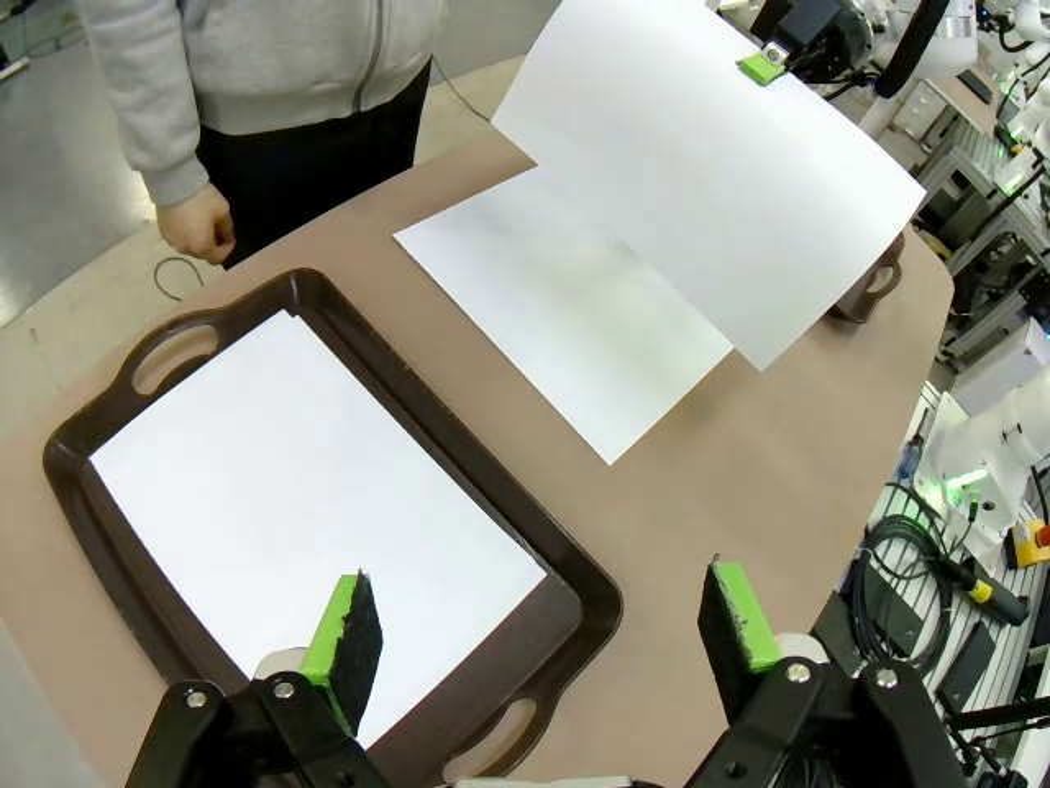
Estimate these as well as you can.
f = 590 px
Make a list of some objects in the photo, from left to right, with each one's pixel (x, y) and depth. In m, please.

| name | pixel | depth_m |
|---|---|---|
| brown serving tray | [552, 636] | 0.409 |
| brown mug | [857, 306] | 0.652 |

